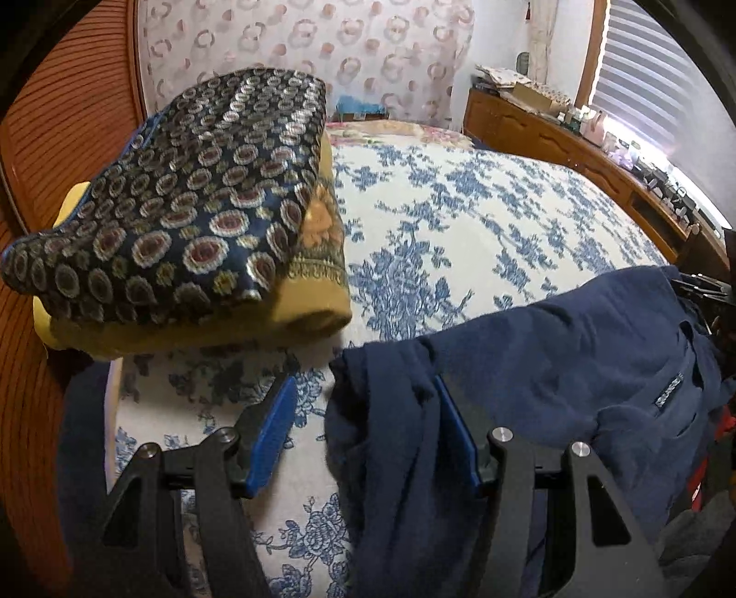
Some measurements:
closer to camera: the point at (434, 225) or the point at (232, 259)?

The point at (232, 259) is closer.

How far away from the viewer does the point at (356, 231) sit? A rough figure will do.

The camera is 203 millimeters from the point at (356, 231).

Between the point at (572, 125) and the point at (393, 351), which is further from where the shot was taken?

The more distant is the point at (572, 125).

